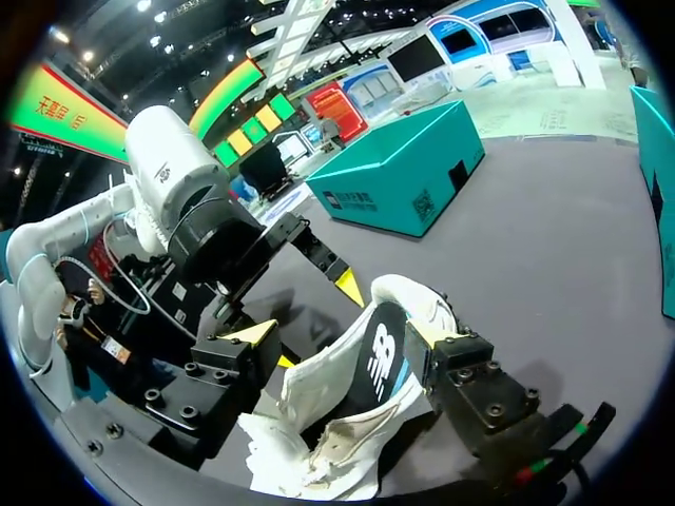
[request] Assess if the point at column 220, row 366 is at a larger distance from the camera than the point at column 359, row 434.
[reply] No
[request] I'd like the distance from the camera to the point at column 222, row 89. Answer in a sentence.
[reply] As far as I can tell, the point at column 222, row 89 is 16.0 ft from the camera.
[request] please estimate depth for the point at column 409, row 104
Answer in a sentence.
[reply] The camera is separated from the point at column 409, row 104 by 18.2 ft.
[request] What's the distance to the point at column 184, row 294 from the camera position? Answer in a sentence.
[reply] Along the camera's viewing axis, the point at column 184, row 294 is 6.0 ft out.
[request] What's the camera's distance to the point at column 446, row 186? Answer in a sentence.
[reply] Looking through the camera, the point at column 446, row 186 is about 1.2 ft away.
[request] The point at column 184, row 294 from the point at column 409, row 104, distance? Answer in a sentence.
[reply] The segment joining the point at column 184, row 294 and the point at column 409, row 104 has a length of 22.8 ft.
